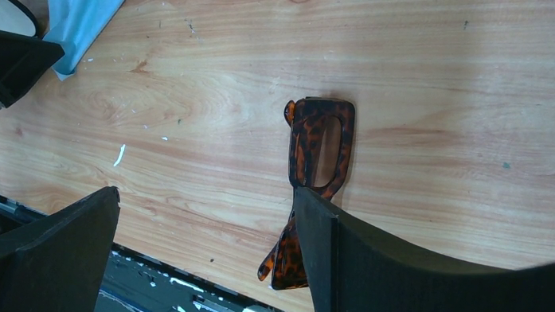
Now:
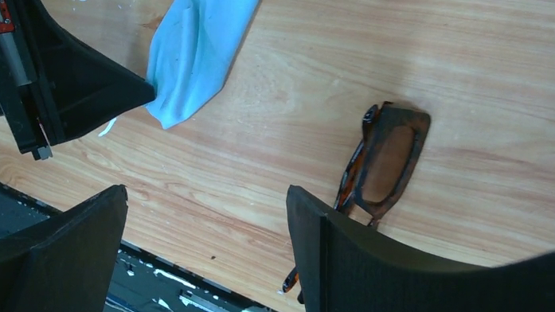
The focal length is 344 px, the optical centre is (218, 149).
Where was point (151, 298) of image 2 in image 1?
[171, 306]
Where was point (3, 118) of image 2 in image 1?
[49, 162]
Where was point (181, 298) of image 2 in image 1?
[194, 303]
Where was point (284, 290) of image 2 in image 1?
[260, 278]
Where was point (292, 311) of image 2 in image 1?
[284, 305]
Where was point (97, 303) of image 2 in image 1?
on the gripper
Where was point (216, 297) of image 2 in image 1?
[221, 298]
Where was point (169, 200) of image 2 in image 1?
[171, 213]
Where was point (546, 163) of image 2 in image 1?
[460, 129]
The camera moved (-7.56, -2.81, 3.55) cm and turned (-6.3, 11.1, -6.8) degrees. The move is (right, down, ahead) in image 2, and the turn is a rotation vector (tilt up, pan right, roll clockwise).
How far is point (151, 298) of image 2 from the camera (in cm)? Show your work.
In image 1: (171, 306)
Lens distortion: small
Corrected for the turn = (171, 306) rotated by (6.3, -11.1, 6.8) degrees = (87, 258)
Disparity in x = 87 - 151 = -64 px
Pixels from centre = 87 - 218 = -131 px
Depth = (focal length * move right - pixels from centre * move ahead) / disparity = (344 * (-7.56) - (-131) * 3.55) / (-64) = (-2600.64 - (-465.05)) / (-64) = -2135.59 / (-64) = 33.4 cm
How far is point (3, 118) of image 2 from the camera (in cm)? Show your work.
In image 1: (49, 162)
Lens distortion: small
Corrected for the turn = (49, 162) rotated by (6.3, -11.1, 6.8) degrees = (-43, 96)
Disparity in x = -43 - 3 = -46 px
Pixels from centre = -43 - 218 = -261 px
Depth = (focal length * move right - pixels from centre * move ahead) / disparity = (344 * (-7.56) - (-261) * 3.55) / (-46) = (-2600.64 - (-926.55)) / (-46) = -1674.09 / (-46) = 36.4 cm
